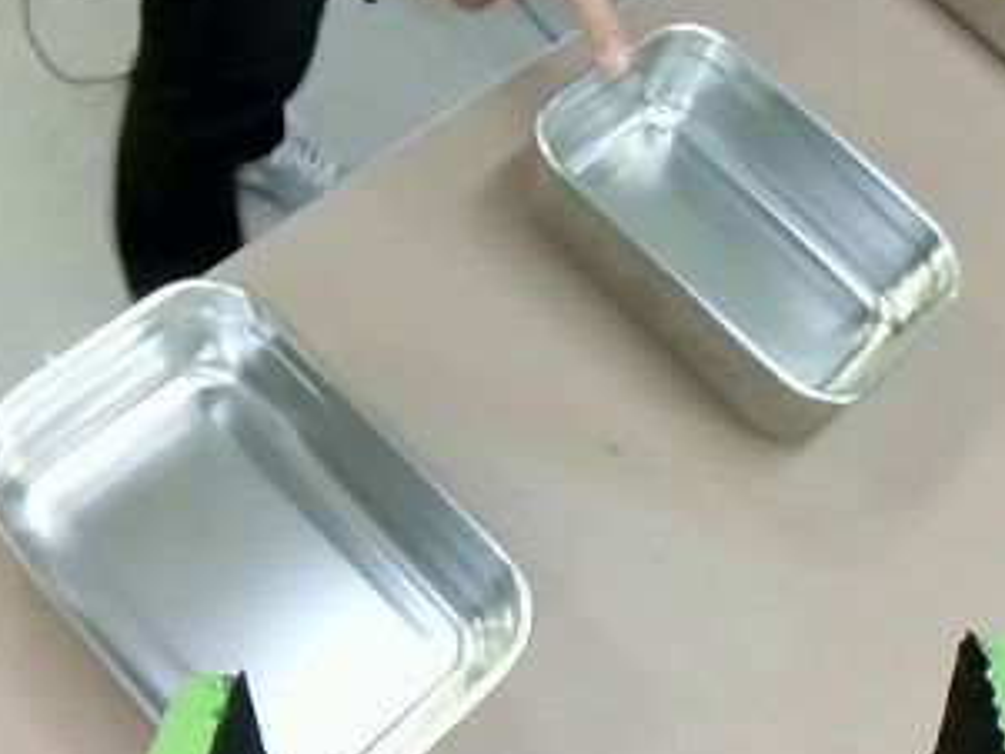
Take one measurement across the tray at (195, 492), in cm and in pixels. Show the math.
Physical size: about 13.0 cm
Opposite edges: (118, 672), (368, 422)
Apparent size = sqrt((368 - 118)^2 + (672 - 422)^2) = 354 px
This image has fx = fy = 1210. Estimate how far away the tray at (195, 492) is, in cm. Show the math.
Depth = focal length * physical size / apparent size = 1210 * 13.0 / 354 = 44.4 cm
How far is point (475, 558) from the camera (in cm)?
42.5
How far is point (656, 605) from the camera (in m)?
0.48
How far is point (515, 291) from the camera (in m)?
0.54
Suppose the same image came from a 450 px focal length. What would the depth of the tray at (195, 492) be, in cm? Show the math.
Depth = focal length * physical size / apparent size = 450 * 13.0 / 354 = 16.5 cm
